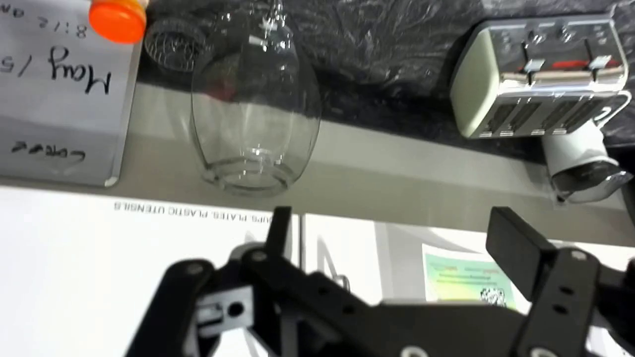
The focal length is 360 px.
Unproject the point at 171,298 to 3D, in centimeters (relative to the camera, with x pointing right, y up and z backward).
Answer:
(-3.9, -3.1, -9.5)

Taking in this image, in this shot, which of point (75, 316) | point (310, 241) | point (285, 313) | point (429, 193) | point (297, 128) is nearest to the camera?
point (285, 313)

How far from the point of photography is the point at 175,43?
665 millimetres

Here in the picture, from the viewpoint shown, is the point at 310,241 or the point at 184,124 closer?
the point at 310,241

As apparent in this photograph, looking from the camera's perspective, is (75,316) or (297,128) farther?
(297,128)

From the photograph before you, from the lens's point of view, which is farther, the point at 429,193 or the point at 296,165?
the point at 429,193

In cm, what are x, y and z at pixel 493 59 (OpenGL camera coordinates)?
(30.9, 21.5, -64.8)

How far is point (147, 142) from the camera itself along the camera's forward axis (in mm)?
693

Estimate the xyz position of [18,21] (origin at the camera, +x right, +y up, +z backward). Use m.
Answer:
(-0.494, 0.261, -0.599)

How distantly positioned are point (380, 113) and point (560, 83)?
38.3cm

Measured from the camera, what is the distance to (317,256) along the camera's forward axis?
456 millimetres

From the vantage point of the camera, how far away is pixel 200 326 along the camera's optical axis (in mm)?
99

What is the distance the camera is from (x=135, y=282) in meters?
0.370

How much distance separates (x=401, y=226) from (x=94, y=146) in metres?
0.505

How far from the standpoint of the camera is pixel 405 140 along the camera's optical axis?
1.002 m

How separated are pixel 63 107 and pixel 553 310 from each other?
703 mm

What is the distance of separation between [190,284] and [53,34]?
71.4 centimetres

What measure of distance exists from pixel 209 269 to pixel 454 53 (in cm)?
74.1

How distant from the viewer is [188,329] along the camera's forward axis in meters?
0.085

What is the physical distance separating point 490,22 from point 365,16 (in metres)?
0.227

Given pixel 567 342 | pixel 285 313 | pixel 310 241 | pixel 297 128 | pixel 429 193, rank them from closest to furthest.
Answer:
1. pixel 567 342
2. pixel 285 313
3. pixel 310 241
4. pixel 297 128
5. pixel 429 193

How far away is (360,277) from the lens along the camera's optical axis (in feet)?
1.543

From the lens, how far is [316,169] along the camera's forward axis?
851mm
